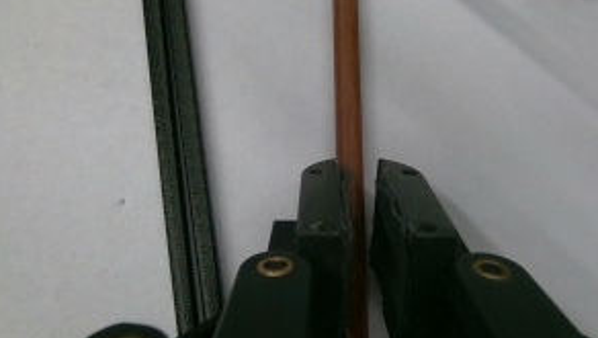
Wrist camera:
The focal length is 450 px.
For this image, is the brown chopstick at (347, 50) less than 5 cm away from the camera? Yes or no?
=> No
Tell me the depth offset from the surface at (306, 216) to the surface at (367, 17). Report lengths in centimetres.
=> ~5.3 cm
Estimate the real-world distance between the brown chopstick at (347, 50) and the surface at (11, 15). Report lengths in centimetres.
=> ~9.8 cm
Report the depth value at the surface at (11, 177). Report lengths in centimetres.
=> ~11.5 cm
